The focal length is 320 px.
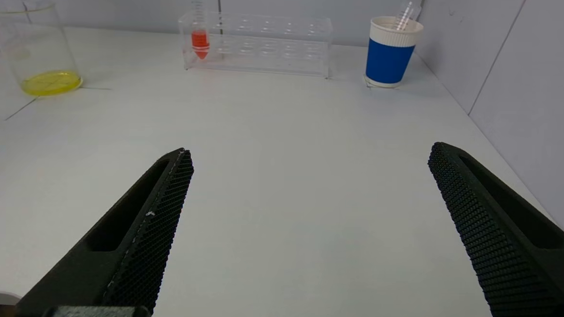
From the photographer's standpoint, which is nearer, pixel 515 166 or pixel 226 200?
pixel 226 200

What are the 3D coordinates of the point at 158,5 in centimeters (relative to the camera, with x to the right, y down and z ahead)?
(-24.7, -30.7, 64.1)

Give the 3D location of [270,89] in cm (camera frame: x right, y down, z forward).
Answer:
(-1.6, -10.3, 47.9)

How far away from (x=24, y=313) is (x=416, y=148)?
0.380m

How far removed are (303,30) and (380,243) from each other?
52.3cm

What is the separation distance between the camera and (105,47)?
583 millimetres

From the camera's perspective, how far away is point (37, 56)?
1.321 feet

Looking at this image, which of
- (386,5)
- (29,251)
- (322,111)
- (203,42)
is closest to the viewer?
(29,251)

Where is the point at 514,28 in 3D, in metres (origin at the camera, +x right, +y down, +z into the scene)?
(0.272, -0.152, 0.366)

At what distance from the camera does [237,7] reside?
63.7 cm

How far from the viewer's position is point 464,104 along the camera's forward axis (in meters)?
0.462

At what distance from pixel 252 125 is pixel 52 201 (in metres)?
0.218

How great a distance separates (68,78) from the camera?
0.439 meters

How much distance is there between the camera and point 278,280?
0.753ft

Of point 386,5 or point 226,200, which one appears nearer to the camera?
point 226,200

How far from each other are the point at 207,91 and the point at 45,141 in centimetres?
20.6

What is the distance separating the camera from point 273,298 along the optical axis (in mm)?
218

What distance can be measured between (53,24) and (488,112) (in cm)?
56.8

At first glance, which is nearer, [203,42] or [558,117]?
[558,117]

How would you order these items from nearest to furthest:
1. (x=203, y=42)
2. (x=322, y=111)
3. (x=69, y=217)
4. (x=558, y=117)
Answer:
(x=69, y=217), (x=558, y=117), (x=322, y=111), (x=203, y=42)

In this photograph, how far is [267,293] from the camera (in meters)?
0.221

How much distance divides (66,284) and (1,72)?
0.579 metres

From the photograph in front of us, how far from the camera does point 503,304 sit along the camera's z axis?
3.12 inches
